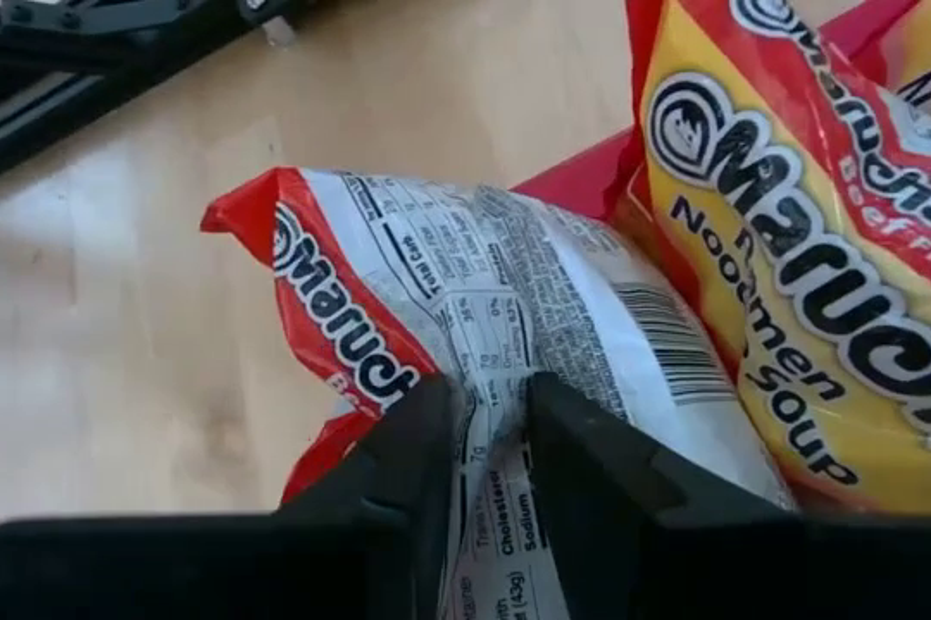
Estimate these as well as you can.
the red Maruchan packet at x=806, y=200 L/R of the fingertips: right
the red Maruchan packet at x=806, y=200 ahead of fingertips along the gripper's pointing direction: 0.8 cm
